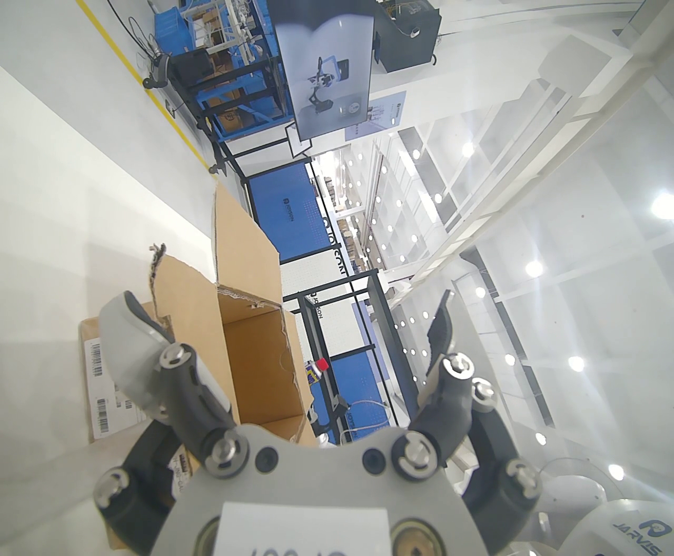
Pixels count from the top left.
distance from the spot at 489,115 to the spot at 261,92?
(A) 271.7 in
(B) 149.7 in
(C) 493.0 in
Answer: (B)
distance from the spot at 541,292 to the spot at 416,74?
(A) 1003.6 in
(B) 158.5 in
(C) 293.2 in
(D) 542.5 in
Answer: (B)
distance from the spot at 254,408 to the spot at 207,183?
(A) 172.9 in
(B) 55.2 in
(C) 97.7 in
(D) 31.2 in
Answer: (C)
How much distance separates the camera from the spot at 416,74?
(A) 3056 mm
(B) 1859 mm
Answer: (A)
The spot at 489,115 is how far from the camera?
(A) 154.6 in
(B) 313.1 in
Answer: (A)
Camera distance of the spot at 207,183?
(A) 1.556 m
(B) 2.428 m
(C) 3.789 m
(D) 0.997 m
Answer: (B)
